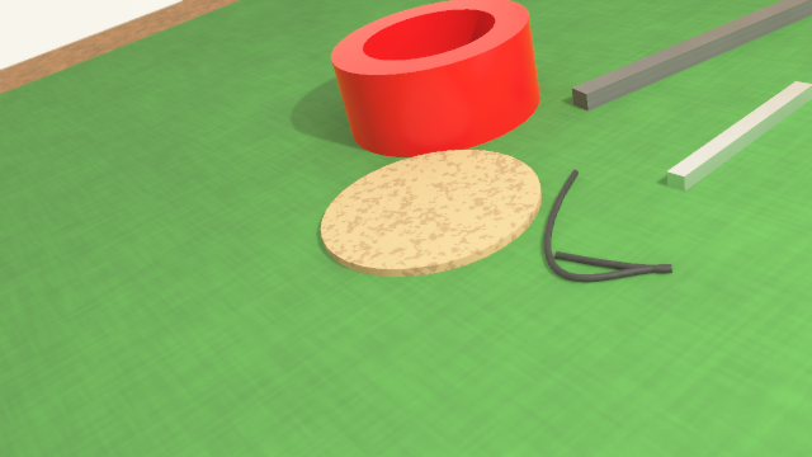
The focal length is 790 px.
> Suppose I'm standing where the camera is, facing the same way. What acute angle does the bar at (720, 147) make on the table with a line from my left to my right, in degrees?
38°.
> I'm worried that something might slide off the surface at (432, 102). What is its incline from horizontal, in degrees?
90°.
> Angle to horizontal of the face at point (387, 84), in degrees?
90°.
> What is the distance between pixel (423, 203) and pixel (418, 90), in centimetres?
7 cm.
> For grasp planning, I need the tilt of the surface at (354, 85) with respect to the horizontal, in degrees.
90°.
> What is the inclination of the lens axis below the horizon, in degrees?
31°.
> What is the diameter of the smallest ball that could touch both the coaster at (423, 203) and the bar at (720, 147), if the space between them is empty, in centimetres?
5 cm.
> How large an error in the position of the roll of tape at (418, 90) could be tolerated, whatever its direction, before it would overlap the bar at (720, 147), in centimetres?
10 cm.
